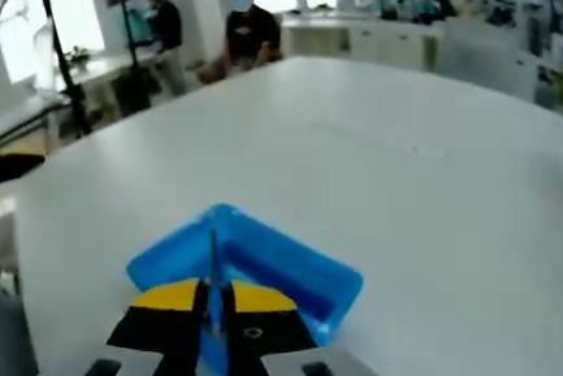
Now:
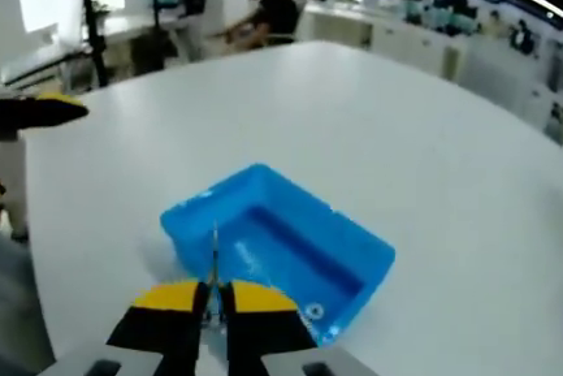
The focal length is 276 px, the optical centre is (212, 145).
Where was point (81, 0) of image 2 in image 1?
[52, 53]
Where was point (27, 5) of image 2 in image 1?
[10, 56]
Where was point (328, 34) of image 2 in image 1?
[306, 46]
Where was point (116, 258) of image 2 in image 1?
[97, 304]
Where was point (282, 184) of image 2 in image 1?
[243, 219]
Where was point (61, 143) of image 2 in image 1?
[46, 197]
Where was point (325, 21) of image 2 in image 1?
[303, 33]
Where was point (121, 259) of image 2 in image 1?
[102, 305]
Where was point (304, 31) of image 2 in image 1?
[285, 47]
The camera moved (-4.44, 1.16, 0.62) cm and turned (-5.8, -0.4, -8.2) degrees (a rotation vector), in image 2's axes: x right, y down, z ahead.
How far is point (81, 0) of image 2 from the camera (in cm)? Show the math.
Match in image 1: (52, 53)
Lens distortion: too large to triangulate
Estimated depth ≈ 60.8 cm
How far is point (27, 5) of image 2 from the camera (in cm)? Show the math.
Match in image 1: (10, 56)
Lens distortion: too large to triangulate
Estimated depth ≈ 288.5 cm
